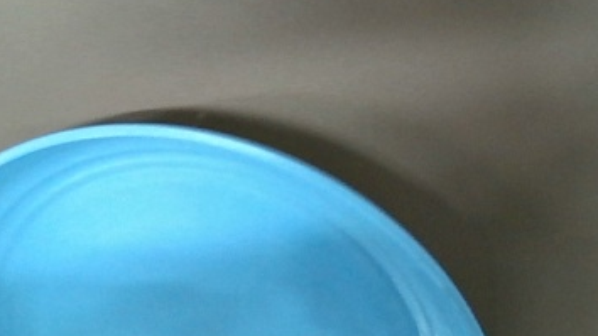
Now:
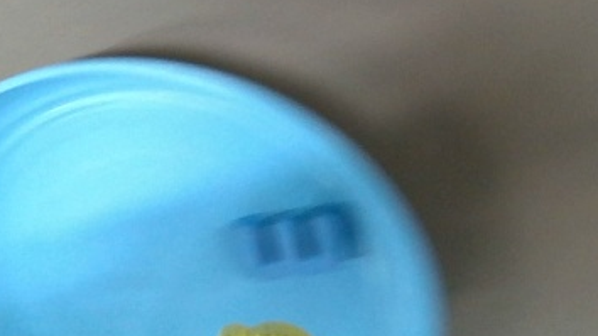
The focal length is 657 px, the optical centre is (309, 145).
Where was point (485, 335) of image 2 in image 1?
out of view
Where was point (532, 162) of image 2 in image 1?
out of view
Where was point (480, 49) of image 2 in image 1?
out of view
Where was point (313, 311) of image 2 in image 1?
out of view
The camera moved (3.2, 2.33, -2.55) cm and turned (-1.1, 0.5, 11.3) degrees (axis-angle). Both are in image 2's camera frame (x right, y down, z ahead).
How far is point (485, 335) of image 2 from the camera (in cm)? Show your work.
Same point in image 1: out of view, so can't triangulate
Depth by eye ≈ 25.2 cm
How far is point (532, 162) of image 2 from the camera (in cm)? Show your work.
Same point in image 1: out of view, so can't triangulate
Depth by eye ≈ 22.2 cm
